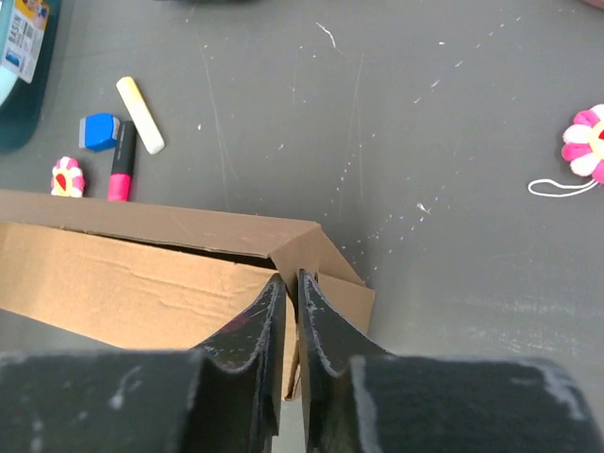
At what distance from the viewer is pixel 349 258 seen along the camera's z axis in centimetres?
35.5

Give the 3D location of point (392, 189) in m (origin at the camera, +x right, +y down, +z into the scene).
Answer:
(0.086, -0.039, 0.352)

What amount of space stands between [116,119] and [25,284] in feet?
0.977

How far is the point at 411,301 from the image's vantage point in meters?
0.330

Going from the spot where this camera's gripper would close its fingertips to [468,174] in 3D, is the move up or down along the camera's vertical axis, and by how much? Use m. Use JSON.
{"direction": "up", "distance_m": 0.070}

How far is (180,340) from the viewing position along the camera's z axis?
7.45 inches

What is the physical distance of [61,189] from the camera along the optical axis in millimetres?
480

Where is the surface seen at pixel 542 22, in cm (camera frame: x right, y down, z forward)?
(21.6, -18.7, 32.9)

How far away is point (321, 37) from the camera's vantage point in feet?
1.326

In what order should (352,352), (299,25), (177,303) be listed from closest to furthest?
(352,352), (177,303), (299,25)

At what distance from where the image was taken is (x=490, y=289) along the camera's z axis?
31.0 centimetres

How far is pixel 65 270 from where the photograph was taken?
0.232 m

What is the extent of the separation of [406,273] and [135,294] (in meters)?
0.228

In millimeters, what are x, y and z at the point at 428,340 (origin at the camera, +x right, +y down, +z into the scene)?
(111, 96, 320)

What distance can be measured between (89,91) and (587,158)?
0.589m

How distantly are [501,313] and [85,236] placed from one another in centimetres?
31.8

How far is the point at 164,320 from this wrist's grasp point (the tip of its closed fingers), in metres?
0.089

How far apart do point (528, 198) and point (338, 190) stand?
16.7 centimetres

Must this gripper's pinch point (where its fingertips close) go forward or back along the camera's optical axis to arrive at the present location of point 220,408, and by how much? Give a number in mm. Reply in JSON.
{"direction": "back", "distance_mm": 110}

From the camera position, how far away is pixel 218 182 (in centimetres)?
41.9

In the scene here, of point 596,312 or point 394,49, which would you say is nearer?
point 596,312

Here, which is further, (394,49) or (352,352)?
(394,49)

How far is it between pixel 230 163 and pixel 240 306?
0.883ft

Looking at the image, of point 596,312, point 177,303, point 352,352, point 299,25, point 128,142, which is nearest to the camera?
point 352,352

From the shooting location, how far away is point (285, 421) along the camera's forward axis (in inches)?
13.87

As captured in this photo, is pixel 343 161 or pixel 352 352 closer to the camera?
pixel 352 352

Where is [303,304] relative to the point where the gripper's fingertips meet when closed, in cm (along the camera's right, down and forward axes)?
(0.4, 0.2, -4.0)
